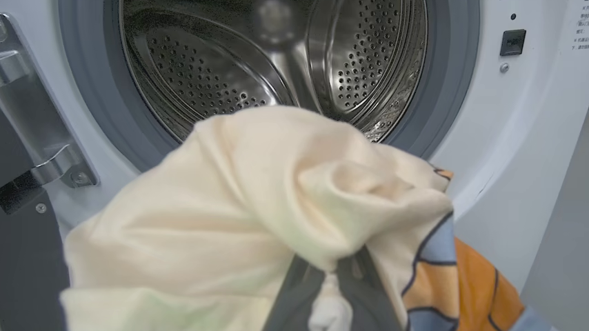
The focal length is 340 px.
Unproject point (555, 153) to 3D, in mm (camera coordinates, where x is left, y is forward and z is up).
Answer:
(-272, 315, 13)

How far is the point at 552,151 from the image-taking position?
31.4cm

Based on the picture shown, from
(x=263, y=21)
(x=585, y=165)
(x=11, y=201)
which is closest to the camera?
(x=11, y=201)

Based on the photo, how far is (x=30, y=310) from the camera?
241 mm

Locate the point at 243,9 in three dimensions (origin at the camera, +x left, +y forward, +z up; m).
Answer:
(0.080, 0.558, 0.249)

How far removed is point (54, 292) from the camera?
0.262 metres

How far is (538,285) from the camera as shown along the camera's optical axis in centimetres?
53.7

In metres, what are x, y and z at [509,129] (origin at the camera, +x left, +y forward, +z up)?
(-0.215, 0.311, 0.037)

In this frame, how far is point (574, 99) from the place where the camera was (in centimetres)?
28.5

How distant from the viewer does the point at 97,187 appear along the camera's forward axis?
1.018 feet

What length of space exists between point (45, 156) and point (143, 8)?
1.207ft

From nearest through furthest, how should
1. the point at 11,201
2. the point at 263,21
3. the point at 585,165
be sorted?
the point at 11,201
the point at 263,21
the point at 585,165

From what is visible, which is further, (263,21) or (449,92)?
(263,21)

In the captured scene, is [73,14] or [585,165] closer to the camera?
[73,14]

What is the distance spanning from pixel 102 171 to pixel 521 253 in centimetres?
47.4

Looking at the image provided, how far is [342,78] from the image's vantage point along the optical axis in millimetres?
633

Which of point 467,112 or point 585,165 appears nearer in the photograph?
point 467,112

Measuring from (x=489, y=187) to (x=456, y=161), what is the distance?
0.151 ft

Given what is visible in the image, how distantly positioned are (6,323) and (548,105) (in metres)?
0.453

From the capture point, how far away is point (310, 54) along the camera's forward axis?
1.987 feet

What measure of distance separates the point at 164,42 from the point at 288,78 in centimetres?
20.9

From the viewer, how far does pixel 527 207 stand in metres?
0.351

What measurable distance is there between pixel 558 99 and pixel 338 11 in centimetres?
38.6
